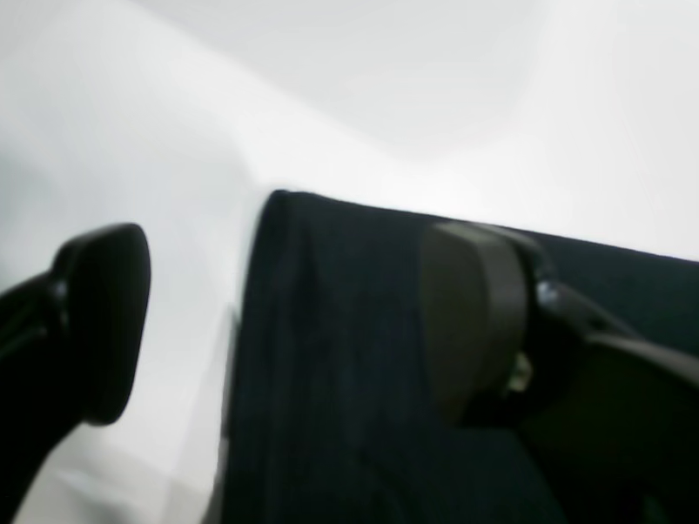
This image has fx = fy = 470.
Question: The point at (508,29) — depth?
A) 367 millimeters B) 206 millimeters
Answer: B

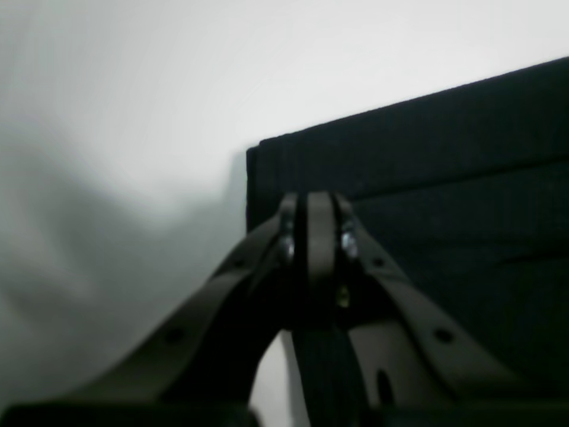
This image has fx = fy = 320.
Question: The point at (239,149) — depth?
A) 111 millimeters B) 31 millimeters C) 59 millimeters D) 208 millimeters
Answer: D

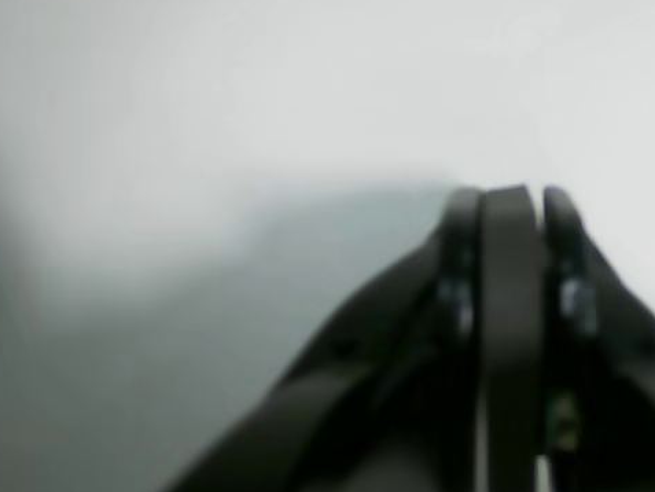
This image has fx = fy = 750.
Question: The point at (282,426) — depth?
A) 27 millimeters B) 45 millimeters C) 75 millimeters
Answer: C

